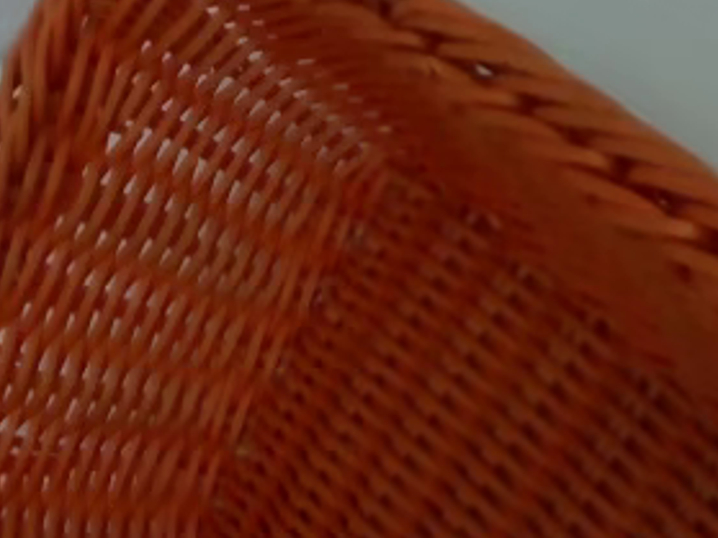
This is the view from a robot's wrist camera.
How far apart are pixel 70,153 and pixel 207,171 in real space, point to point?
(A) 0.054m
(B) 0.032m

B

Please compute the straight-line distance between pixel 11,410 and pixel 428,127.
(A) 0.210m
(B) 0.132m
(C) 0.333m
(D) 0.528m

B

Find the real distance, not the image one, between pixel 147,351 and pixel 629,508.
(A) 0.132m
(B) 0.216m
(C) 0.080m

A

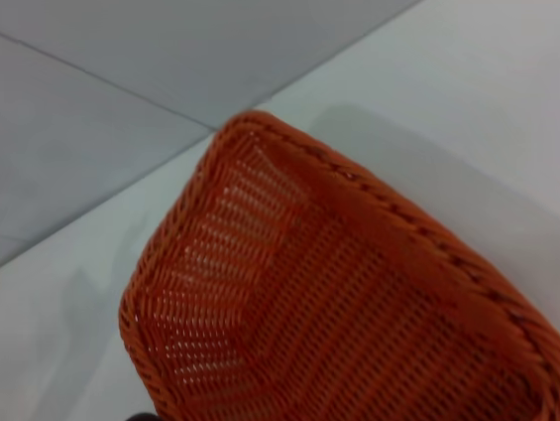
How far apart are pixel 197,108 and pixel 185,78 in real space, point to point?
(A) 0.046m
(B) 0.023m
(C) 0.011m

A

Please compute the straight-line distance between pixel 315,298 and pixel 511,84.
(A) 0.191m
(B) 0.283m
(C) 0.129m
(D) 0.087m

A

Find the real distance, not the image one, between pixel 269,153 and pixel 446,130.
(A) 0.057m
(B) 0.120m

B

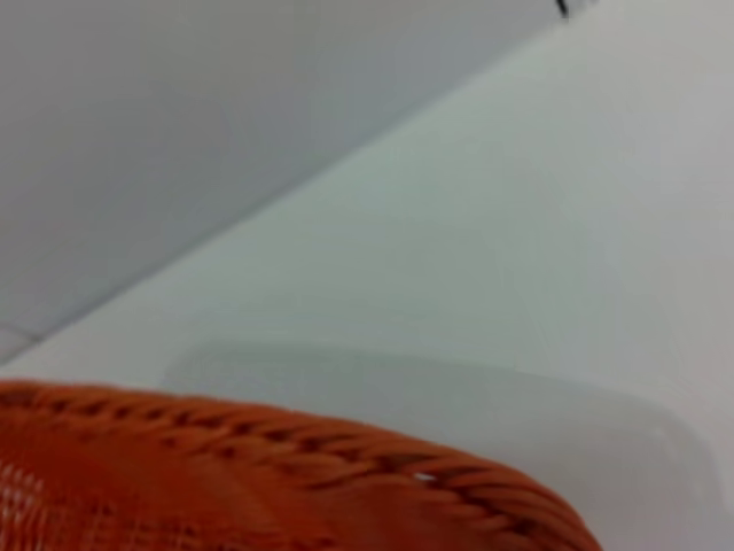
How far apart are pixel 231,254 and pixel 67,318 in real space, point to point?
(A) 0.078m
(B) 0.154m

B

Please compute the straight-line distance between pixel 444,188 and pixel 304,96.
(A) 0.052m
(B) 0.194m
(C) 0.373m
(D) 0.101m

D

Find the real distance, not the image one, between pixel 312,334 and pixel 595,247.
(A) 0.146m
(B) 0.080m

A

